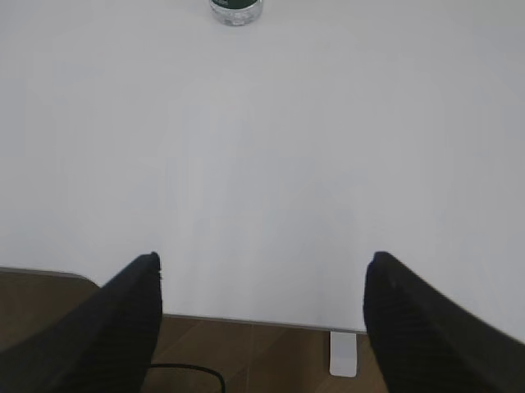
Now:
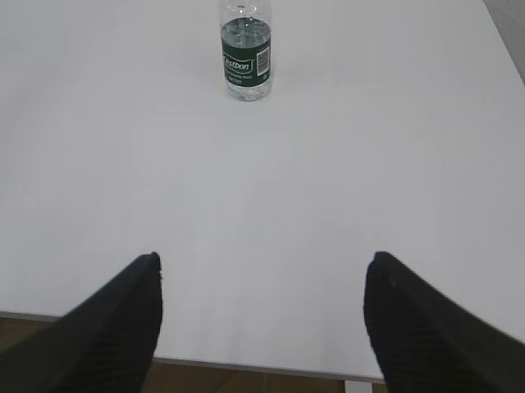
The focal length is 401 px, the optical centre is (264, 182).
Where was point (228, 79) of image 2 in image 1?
[212, 1]
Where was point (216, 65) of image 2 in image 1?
out of view
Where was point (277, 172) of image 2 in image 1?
[268, 112]
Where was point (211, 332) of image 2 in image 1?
[198, 286]
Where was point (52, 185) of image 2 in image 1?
[19, 125]
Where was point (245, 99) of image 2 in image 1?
[232, 24]
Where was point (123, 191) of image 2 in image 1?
[98, 133]
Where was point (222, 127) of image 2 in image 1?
[206, 58]
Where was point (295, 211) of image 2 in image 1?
[287, 157]
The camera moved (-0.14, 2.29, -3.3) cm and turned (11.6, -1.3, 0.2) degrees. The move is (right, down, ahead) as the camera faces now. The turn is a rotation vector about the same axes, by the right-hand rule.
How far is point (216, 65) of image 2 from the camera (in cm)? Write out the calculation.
In image 1: out of view, so can't triangulate
Depth ≈ 55.1 cm
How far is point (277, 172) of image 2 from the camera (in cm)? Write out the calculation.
In image 1: (268, 112)
Lens distortion: small
Without the rotation = (268, 112) rotated by (-11.6, 1.3, -0.2) degrees = (277, 194)
Parallax in y = 194 − 172 = 22 px
Pixels from centre = 194 − 182 = 12 px
Depth = (focal length × move down − pixels from centre × move ahead) / parallax = (401 × 2.29 − 12 × (-3.3)) / 22 = (918.29 − (-39.6)) / 22 = 957.89 / 22 = 43.5 cm
